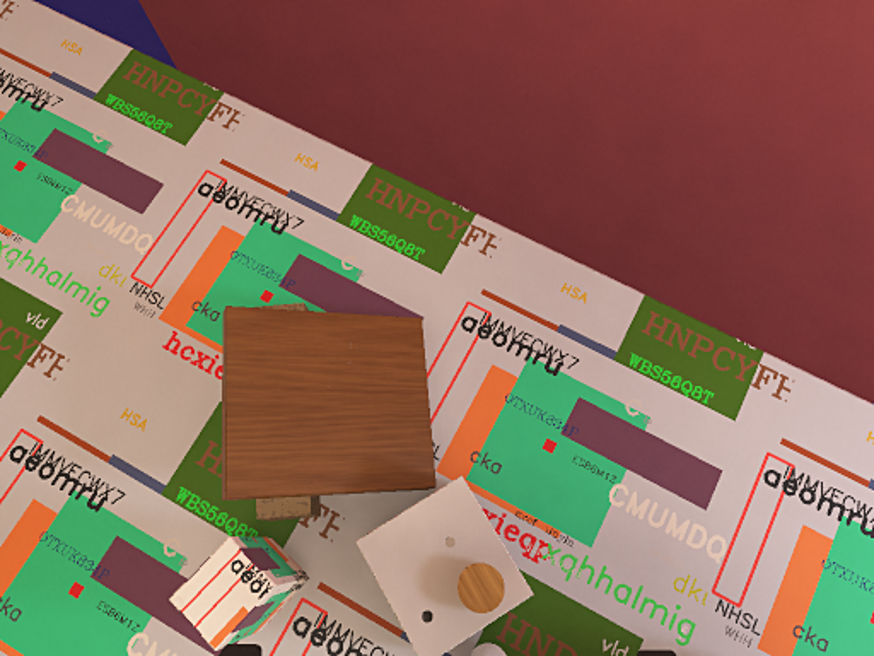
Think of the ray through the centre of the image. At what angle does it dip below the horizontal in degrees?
73 deg
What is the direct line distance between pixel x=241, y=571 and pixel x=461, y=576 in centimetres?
11.3 cm
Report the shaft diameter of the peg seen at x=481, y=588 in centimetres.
2.5 cm
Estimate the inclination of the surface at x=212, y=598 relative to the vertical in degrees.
90 deg
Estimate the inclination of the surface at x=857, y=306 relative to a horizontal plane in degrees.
90 deg
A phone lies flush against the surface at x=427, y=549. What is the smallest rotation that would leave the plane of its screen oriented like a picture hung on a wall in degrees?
90 deg
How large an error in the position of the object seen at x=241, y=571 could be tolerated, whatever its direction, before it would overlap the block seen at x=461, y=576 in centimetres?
4.1 cm
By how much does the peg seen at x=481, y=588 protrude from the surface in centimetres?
1.2 cm
